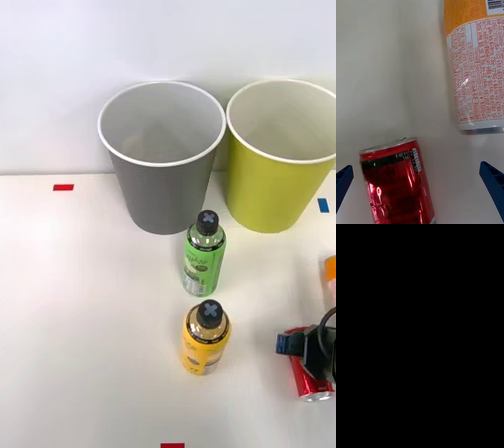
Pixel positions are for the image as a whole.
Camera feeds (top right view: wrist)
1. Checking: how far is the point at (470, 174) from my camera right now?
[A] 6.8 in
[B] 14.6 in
A
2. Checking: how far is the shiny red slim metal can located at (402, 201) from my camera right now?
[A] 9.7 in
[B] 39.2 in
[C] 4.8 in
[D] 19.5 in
C
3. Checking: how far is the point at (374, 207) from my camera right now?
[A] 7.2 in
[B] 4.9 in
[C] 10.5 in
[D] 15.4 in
B
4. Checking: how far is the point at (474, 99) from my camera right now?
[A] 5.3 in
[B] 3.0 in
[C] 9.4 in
A
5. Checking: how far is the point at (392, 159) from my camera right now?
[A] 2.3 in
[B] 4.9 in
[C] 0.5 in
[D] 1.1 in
B
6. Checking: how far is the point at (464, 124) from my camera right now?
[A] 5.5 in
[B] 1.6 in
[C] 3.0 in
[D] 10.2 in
A
